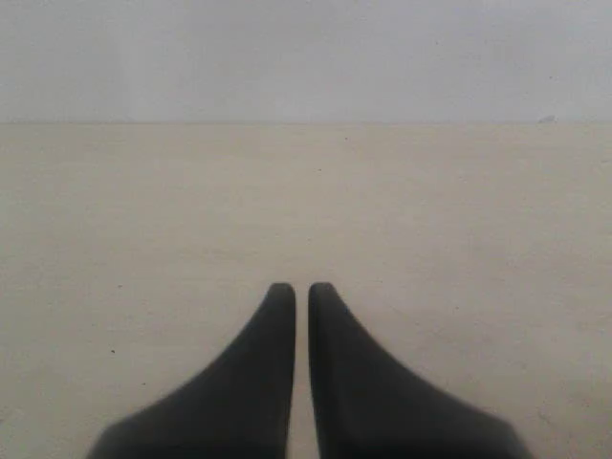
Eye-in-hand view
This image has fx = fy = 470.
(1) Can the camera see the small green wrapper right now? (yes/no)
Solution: no
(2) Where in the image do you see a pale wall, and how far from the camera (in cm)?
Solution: (306, 57), 64 centimeters
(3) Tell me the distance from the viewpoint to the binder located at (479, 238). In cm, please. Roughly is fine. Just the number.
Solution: binder not visible
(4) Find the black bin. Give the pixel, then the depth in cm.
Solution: not in view
